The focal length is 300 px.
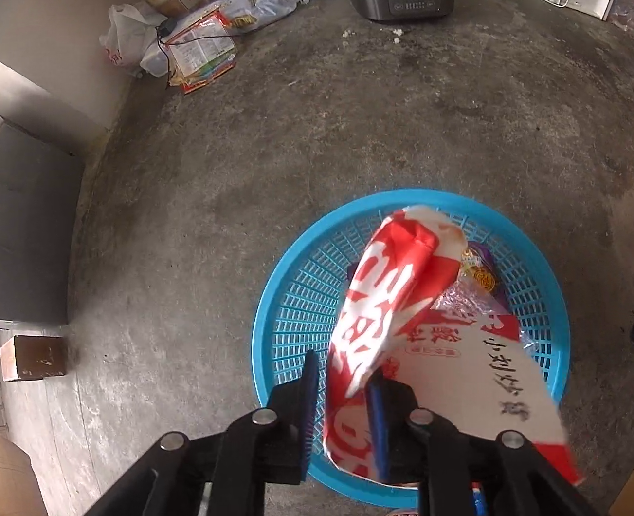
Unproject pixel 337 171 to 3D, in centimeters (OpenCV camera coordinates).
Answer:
(3.2, -13.7, 46.2)

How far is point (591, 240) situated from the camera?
0.32 metres

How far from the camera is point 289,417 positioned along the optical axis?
7.8cm

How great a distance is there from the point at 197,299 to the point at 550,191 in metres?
0.61

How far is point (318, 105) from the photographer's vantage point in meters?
0.51

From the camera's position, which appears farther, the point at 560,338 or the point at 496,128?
the point at 496,128

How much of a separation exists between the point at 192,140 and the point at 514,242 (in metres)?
0.63

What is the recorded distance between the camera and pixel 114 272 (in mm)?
578

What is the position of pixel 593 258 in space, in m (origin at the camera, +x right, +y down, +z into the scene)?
(0.424, -0.015, 0.314)

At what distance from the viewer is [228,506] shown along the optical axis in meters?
0.04

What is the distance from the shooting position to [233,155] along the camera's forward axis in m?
0.53

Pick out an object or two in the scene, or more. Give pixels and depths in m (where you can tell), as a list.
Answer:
- small cardboard box (33, 358)
- big red-and-white snack bag (385, 292): 0.088 m
- blue plastic basket (283, 273): 0.233 m

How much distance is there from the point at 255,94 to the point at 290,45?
171mm

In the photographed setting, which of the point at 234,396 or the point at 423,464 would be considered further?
the point at 234,396

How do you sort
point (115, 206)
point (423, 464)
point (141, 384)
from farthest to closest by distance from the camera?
point (115, 206)
point (141, 384)
point (423, 464)

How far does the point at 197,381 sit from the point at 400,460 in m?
0.48

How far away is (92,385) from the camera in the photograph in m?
0.54

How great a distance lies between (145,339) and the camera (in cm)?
50.8
